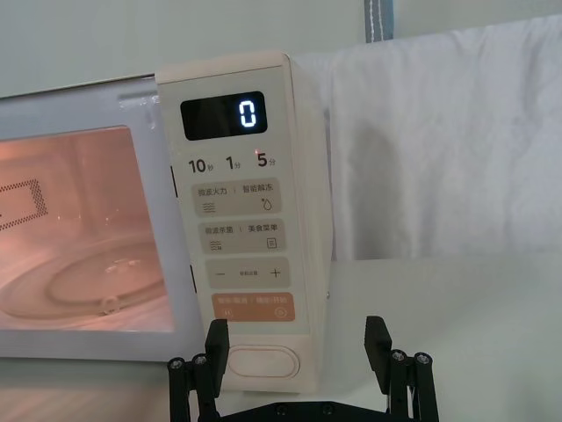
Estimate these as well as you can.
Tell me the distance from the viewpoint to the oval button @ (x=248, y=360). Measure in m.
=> I'd estimate 0.256 meters.
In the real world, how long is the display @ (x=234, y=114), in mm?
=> 52 millimeters, roughly.
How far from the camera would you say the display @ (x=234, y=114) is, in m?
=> It's 0.205 meters away.
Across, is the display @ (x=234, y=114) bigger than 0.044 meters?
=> No
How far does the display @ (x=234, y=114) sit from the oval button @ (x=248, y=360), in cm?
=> Best guess: 17.5 centimeters.
